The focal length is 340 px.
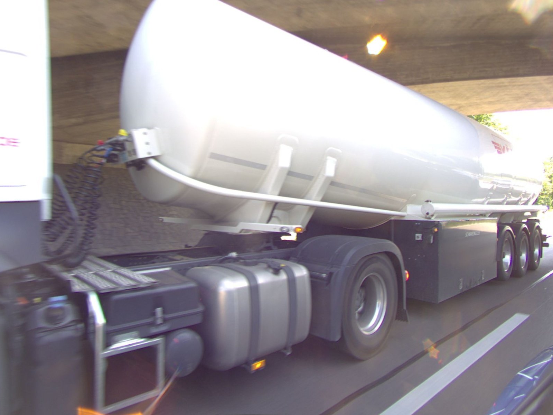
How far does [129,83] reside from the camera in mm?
1872

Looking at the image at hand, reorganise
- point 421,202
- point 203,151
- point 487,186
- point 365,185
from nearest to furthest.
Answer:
point 203,151
point 365,185
point 421,202
point 487,186

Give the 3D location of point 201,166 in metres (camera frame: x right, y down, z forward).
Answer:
(-0.70, -0.37, 3.15)

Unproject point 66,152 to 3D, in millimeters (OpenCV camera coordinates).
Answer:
(-1063, -268, 1668)

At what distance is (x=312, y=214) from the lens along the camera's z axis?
410 centimetres

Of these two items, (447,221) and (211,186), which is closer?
(211,186)

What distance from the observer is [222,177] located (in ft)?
9.94

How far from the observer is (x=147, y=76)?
76.3 inches

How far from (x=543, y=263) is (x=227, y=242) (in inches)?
318

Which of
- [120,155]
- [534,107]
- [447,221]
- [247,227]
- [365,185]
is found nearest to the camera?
[120,155]

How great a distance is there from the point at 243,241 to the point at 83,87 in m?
3.07

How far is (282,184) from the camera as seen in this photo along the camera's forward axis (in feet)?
11.4

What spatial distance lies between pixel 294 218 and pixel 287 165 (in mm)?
693

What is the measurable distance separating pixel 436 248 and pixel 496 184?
269 centimetres

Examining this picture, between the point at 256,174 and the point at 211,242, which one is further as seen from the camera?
the point at 211,242

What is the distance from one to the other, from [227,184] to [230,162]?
0.20 meters

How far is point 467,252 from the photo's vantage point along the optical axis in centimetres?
524

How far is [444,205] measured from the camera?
4833 mm

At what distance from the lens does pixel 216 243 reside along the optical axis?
5.03 meters

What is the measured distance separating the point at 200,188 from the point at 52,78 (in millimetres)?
1922

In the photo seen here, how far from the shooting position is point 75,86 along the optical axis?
1.68 m

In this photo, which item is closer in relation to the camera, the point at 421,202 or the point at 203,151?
the point at 203,151

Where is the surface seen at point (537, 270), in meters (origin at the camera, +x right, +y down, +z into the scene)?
(6.01, 1.41, 8.36)
